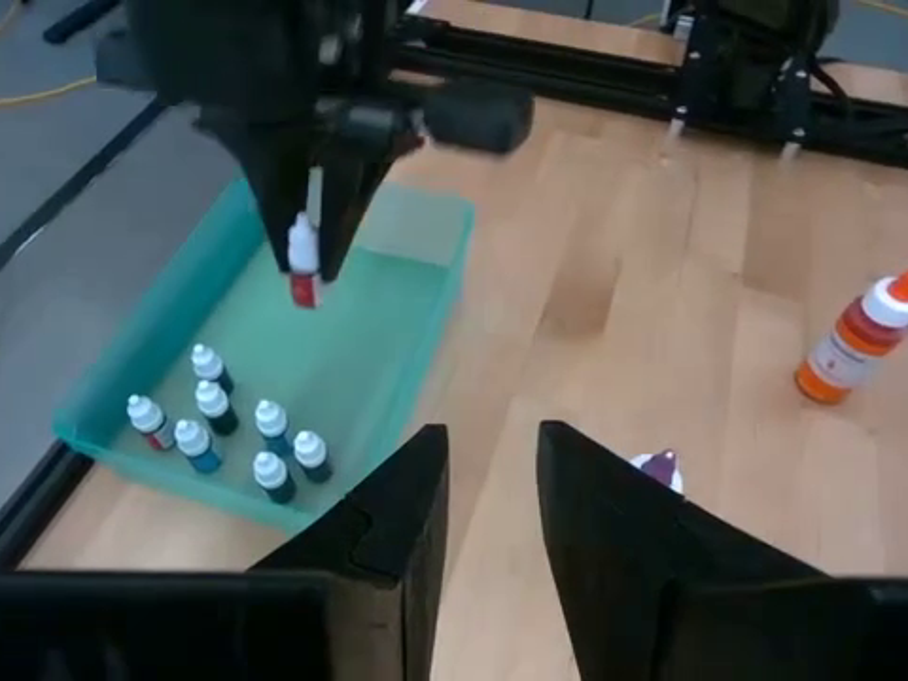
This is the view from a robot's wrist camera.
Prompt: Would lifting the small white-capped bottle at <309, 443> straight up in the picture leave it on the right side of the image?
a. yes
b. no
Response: b

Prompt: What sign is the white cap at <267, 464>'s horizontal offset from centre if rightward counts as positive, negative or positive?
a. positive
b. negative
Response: b

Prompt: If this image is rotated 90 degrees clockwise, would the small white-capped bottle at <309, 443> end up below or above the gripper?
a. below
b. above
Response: b

